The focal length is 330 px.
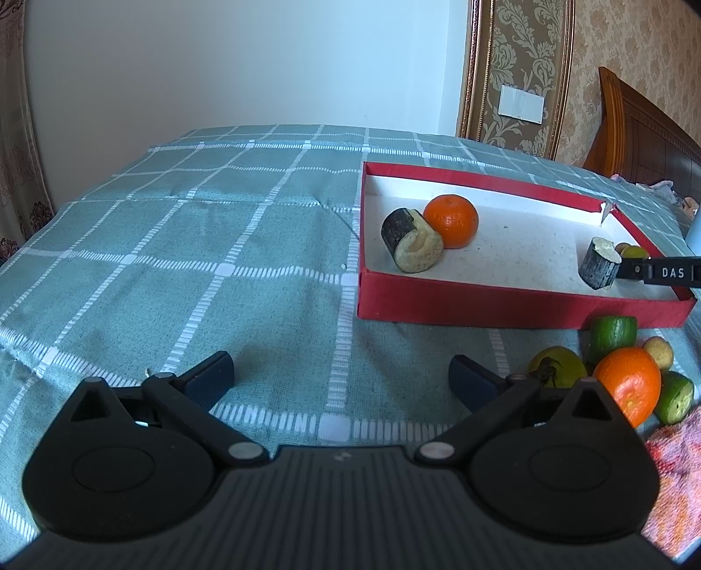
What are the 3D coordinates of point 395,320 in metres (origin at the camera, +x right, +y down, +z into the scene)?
(0.030, 0.024, 0.183)

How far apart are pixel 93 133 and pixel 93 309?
825 mm

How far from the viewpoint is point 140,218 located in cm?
27.3

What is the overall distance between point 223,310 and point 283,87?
0.732 meters

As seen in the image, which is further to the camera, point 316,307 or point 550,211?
point 550,211

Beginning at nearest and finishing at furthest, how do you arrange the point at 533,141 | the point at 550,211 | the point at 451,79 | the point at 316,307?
the point at 316,307, the point at 550,211, the point at 451,79, the point at 533,141

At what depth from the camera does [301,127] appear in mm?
582

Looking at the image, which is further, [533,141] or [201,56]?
[533,141]

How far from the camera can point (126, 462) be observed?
46 mm

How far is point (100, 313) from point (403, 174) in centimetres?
29.1

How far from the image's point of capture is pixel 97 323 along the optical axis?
165mm

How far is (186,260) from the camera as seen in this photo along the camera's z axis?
22.5cm

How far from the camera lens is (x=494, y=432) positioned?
6.7 cm

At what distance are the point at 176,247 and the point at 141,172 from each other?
24.7 cm

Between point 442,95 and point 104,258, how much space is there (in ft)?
2.913

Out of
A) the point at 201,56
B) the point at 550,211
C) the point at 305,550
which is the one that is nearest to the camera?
the point at 305,550

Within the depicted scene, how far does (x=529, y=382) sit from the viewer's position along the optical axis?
0.280 ft

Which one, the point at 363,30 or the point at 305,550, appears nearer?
the point at 305,550

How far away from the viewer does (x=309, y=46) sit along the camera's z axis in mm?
662

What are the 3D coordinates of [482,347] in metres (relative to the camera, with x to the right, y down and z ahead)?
(0.080, 0.040, 0.171)

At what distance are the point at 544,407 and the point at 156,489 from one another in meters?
0.101

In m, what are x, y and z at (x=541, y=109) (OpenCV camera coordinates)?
(0.604, -0.506, 0.753)

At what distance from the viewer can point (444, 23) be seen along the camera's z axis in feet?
2.153
